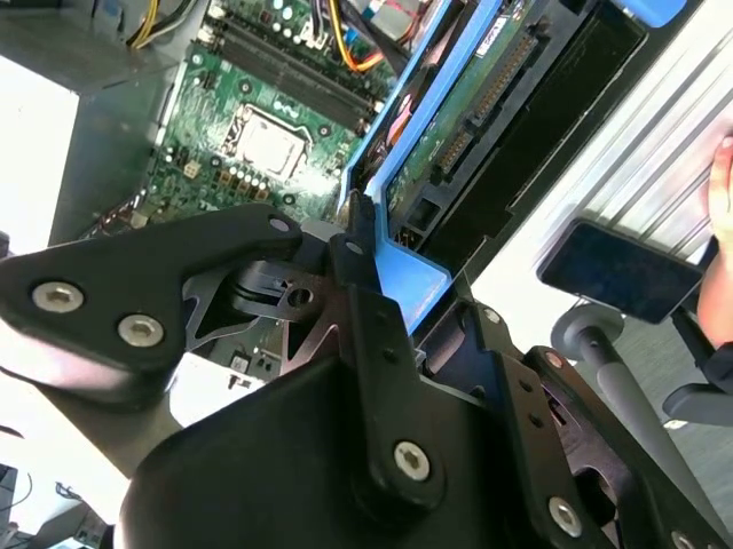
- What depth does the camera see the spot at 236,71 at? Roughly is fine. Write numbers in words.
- thirty-eight centimetres
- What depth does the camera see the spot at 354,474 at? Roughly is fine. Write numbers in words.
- seven centimetres
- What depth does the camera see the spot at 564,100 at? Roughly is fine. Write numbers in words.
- twelve centimetres
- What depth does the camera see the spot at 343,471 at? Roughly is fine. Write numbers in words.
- seven centimetres
